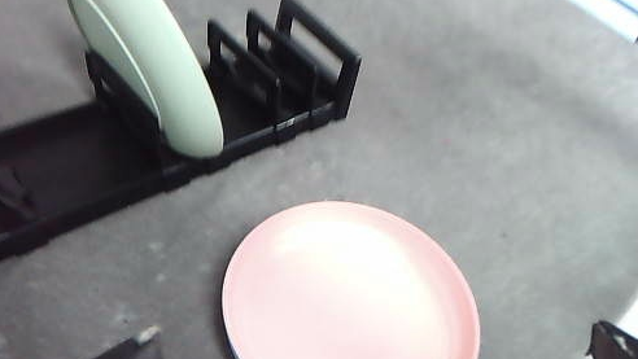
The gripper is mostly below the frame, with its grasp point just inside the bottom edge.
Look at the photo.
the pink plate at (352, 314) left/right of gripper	left
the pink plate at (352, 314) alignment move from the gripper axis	2.2cm to the left, 17.9cm down
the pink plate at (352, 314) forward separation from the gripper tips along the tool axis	30.5cm
